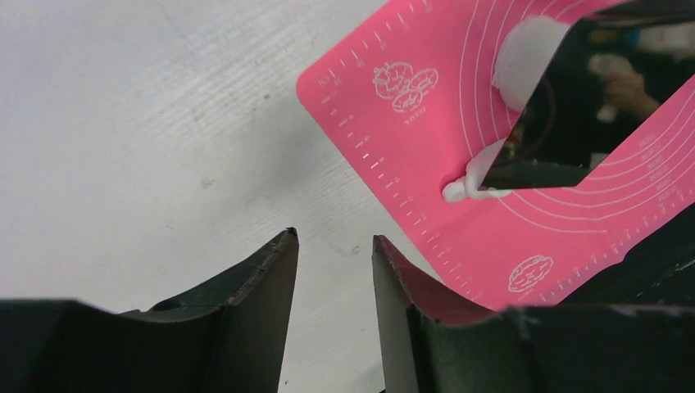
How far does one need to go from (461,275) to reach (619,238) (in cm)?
15.3

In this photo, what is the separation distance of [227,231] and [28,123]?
0.443 ft

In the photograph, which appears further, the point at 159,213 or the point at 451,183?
the point at 451,183

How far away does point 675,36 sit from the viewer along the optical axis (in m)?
0.163

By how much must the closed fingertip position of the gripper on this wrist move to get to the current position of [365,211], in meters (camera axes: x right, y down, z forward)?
(0.021, -0.009, 0.119)

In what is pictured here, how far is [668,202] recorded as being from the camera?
315 mm

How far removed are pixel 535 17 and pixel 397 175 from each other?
0.145m

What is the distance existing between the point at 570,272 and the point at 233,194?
300 mm

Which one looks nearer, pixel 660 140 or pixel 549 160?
pixel 549 160

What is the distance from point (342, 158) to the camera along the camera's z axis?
0.830ft

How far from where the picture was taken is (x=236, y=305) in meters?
0.079

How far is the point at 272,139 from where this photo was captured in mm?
241

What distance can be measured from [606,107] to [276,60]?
19.5 centimetres

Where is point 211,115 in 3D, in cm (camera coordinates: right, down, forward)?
(-8.7, -5.6, 23.0)

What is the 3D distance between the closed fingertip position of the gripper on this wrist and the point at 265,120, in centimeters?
12.2

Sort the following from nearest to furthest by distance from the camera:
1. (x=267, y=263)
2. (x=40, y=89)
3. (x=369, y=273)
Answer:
(x=267, y=263)
(x=40, y=89)
(x=369, y=273)

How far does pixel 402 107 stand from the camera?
249 mm

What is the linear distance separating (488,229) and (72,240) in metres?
0.308

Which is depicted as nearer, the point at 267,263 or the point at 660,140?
the point at 267,263

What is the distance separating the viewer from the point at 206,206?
0.247m

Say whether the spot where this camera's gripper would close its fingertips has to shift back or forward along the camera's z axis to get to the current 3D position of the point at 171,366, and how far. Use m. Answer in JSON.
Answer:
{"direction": "back", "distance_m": 0.095}

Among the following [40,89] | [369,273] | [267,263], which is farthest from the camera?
[369,273]

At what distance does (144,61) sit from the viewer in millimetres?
214

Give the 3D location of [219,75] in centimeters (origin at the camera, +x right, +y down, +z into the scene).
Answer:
(-8.0, -7.9, 22.4)

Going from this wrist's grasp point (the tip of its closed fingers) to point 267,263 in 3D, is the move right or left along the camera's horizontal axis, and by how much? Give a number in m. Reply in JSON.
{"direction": "left", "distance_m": 0.019}

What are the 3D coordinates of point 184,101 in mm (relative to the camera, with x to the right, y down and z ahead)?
(-102, -63, 224)

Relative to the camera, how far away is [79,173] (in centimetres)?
22.6
